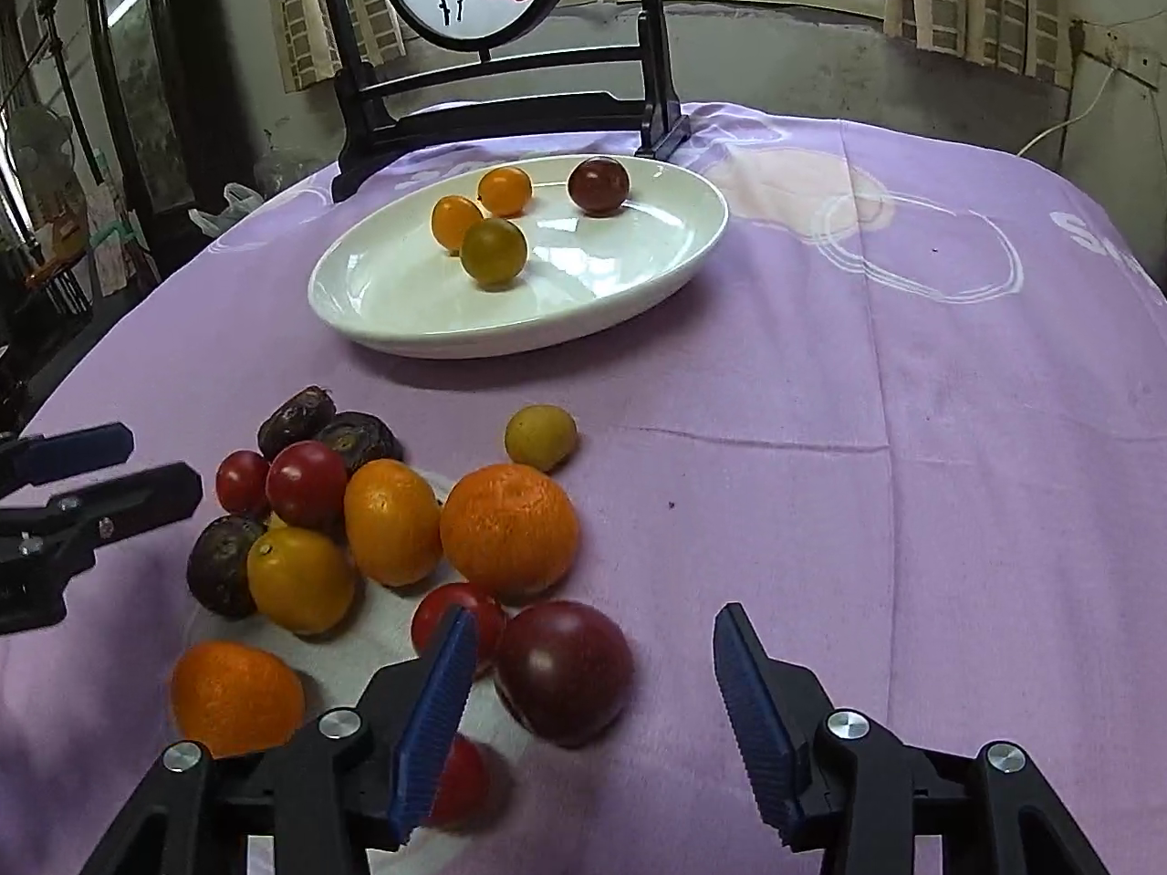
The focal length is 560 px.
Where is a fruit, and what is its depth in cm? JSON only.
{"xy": [510, 526], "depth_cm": 16.6}
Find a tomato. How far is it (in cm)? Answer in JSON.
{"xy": [307, 473], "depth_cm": 17.3}
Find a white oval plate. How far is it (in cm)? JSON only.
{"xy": [389, 287], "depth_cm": 32.8}
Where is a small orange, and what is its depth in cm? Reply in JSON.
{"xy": [393, 514], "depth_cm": 16.9}
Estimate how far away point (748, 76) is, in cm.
84.3
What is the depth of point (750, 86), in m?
0.859
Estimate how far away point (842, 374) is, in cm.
23.6
